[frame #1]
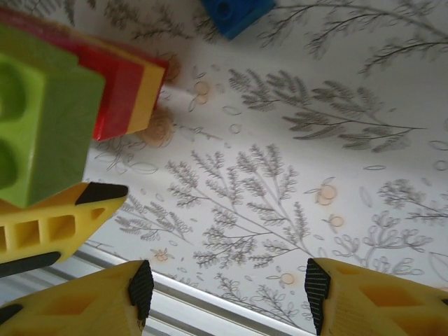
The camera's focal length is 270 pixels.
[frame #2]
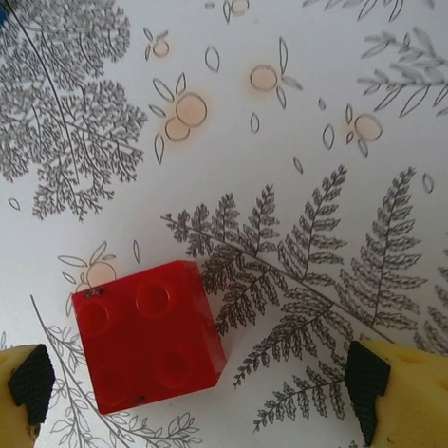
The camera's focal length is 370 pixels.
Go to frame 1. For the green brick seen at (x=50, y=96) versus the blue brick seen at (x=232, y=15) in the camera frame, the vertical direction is down.
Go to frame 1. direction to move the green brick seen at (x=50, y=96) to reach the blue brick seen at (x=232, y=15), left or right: right
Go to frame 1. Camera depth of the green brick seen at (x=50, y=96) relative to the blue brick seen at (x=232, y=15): closer.
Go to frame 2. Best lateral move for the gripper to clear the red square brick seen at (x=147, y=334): right.
